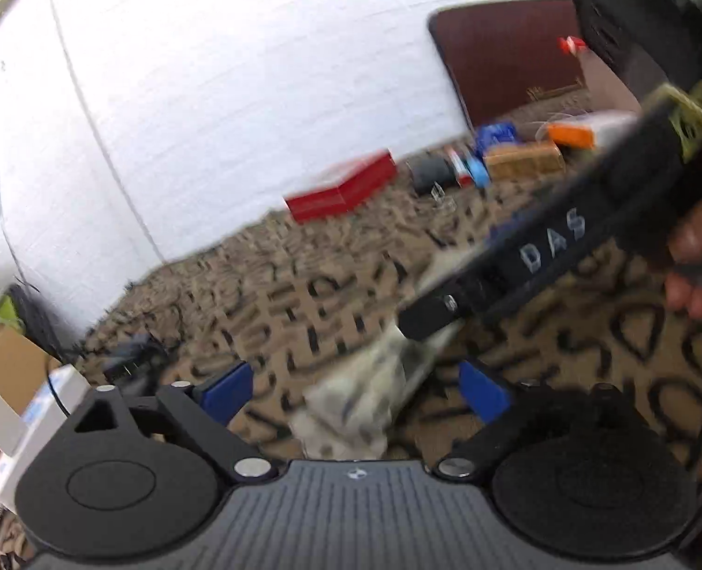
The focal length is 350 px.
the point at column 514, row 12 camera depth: 477mm
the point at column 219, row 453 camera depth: 63mm
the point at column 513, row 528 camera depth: 43mm
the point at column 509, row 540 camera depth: 40mm
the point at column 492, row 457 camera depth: 60mm
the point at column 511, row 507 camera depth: 45mm
